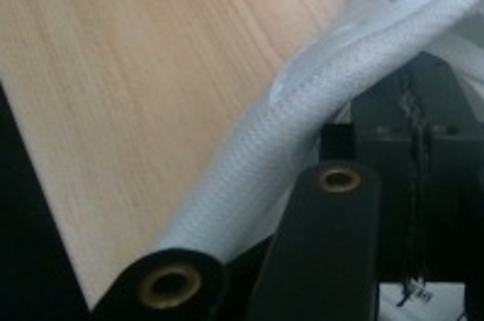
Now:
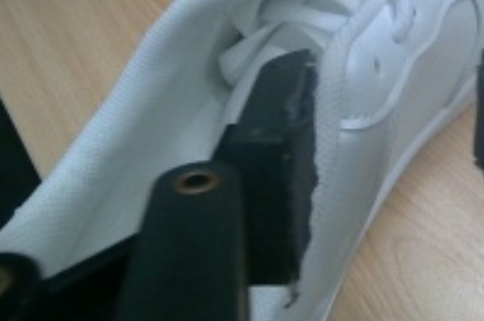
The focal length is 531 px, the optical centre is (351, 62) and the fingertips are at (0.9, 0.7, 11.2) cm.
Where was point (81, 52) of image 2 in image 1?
out of view
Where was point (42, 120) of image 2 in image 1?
[36, 75]
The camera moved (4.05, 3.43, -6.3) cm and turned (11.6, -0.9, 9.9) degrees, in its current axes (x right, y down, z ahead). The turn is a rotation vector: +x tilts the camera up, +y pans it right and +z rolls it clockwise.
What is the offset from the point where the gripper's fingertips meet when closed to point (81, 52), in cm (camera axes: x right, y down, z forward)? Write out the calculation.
In image 1: out of view, so can't triangulate
Estimated depth ≈ 26.6 cm
Right of the camera = (x - centre x) · depth / focal length = (81 - 351) · 26.6 / 531 = -13.5 cm
Down from the camera = (y - centre y) · depth / focal length = (52 - 62) · 26.6 / 531 = -0.5 cm
Offset = (right, down, depth) - fingertips = (-13.5, -0.5, 26.6) - (0.9, 0.7, 11.2) = (-14.4, -1.2, 15.4) cm
Between the fingers? no
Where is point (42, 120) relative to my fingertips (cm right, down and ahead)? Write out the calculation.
In image 1: (36, 75)
Lens distortion: small
With the camera's turn undone = (36, 75) rotated by (-11.6, 0.9, -9.9) degrees = (52, 239)
Disparity in y = 239 - 120 = 119 px
Pixels from centre = 239 - 62 = 177 px
Depth = (focal length · move down - pixels from centre · move ahead) / disparity = (531 · 3.43 - 177 · (-6.3)) / 119 = (1821.33 - (-1115.1)) / 119 = 2936.43 / 119 = 24.7 cm
Right of the camera = (x - centre x) · depth / focal length = (42 - 351) · 24.7 / 531 = -14.4 cm
Down from the camera = (y - centre y) · depth / focal length = (120 - 62) · 24.7 / 531 = 2.7 cm
Offset = (right, down, depth) - fingertips = (-14.4, 2.7, 24.7) - (0.9, 0.7, 11.2) = (-15.3, 2.0, 13.5) cm
Between the fingers? no
